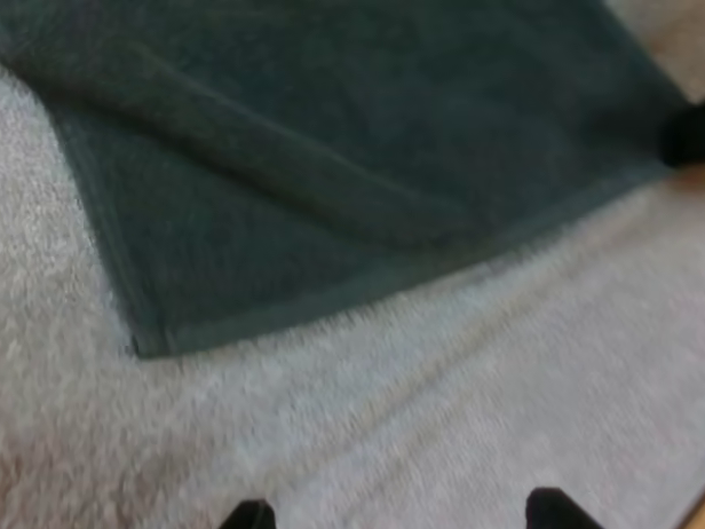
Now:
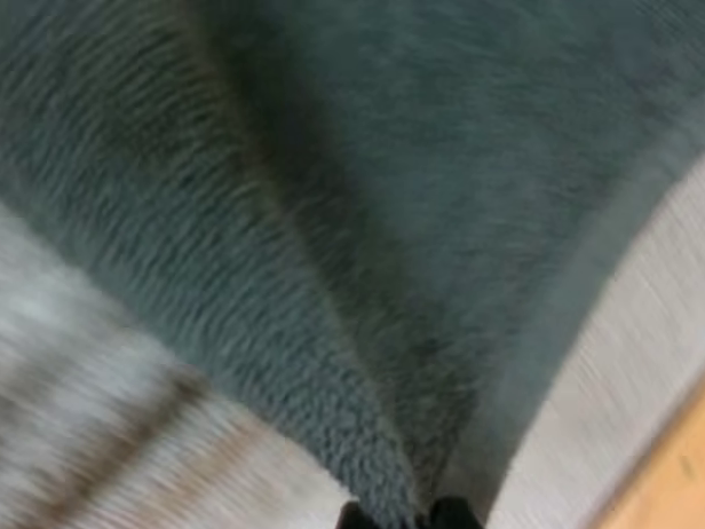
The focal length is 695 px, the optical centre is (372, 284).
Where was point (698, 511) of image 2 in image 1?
out of view
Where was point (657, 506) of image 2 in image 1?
out of view
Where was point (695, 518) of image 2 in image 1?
out of view
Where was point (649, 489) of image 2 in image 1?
out of view
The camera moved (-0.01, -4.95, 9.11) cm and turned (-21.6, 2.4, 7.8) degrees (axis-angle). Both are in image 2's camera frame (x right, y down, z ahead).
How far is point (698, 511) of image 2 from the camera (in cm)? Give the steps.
Match in image 1: out of view, so can't triangulate
Estimated depth ≈ 24.7 cm
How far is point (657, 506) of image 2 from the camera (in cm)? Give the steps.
Match in image 1: out of view, so can't triangulate
Estimated depth ≈ 23.7 cm
